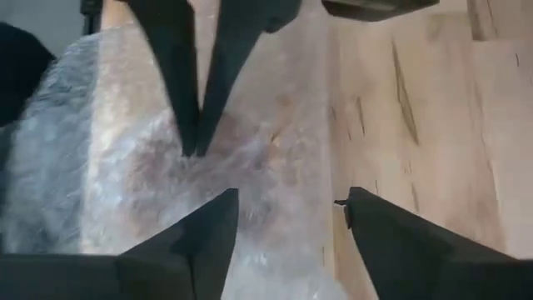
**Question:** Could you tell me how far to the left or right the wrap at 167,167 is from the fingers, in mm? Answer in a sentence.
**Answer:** For the fingers to line up with the wrap at 167,167, the hand should shift 104 mm to the left.

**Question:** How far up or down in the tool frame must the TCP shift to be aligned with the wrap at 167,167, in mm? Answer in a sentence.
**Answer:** The gripper's vertical error to the wrap at 167,167, expressed in its own frame, is 47 mm down.

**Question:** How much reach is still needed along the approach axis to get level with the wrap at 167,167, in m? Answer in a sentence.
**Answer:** Along where the gripper points, the separation between its tips and the wrap at 167,167 is 0.136 m.

